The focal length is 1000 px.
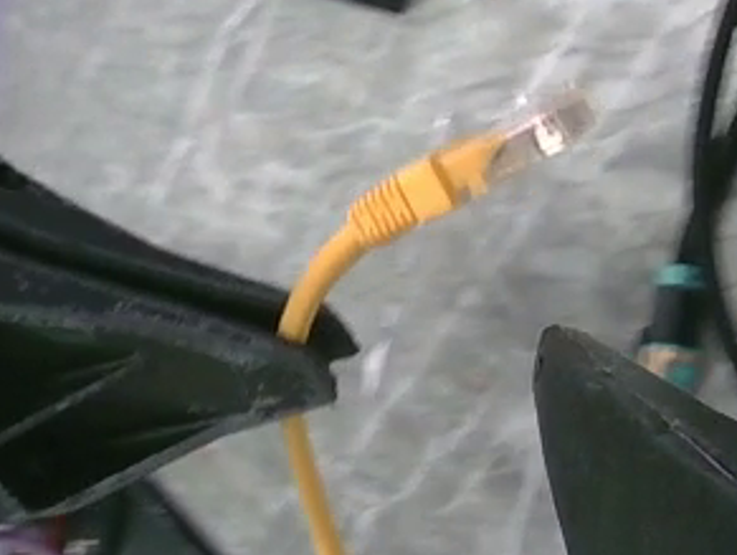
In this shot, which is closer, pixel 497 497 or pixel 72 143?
pixel 497 497

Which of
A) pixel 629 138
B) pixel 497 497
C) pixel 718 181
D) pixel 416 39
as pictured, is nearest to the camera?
pixel 718 181

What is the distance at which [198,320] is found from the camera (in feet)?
0.654

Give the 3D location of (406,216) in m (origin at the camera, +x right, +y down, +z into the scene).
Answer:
(0.006, -0.010, 0.162)

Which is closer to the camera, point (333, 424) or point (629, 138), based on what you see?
point (629, 138)

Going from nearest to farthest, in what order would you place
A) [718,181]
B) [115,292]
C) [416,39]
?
1. [115,292]
2. [718,181]
3. [416,39]

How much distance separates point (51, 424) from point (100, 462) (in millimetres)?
14

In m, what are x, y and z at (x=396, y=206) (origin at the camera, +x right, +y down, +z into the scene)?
(0.004, -0.012, 0.162)

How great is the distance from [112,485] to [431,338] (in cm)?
15.1

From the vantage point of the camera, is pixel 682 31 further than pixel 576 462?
Yes

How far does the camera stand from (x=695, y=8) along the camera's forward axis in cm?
27.2

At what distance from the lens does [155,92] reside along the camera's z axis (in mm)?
518

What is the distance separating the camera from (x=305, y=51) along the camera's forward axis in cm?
41.4

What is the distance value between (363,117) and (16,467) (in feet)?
0.681

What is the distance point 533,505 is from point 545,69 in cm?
13.3

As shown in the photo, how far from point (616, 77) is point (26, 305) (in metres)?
0.181

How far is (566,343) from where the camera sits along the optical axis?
0.140 meters

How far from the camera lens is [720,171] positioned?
10.20 inches

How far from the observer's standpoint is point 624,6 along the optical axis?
0.290m

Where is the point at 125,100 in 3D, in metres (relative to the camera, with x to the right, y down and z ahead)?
(-0.136, -0.099, 0.546)

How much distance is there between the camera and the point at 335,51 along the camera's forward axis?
39.7 cm

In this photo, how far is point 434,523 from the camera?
340mm
